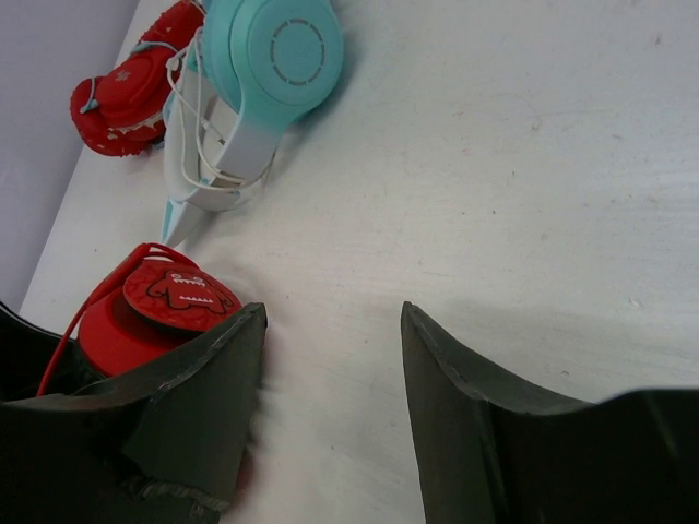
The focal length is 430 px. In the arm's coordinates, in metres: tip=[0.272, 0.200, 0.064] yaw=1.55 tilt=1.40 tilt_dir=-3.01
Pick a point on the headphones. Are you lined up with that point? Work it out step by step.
Headphones: at (156, 300)
Going straight down, the gripper lands at: (409, 346)
Gap right in the picture ≈ -0.089 m
Gap up in the picture ≈ 0.021 m
Picture right, in the arm's axes = (cos(yaw), sin(yaw)) = (cos(1.55), sin(1.55)) = (0.021, 1.000)
Picture up, in the arm's axes = (-sin(yaw), cos(yaw)) = (-1.000, 0.021)
Move = gap right × picture right + gap up × picture up = -0.089 × (0.021, 1.000) + 0.021 × (-1.000, 0.021) = (-0.023, -0.089) m
New position = tip + move = (0.272, 0.200) + (-0.023, -0.089) = (0.249, 0.111) m
Distance to move = √((-0.023)² + (-0.089)²) = 0.092 m
Lined up (within 0.02 m)? 0.092 ≥ 0.02, so no
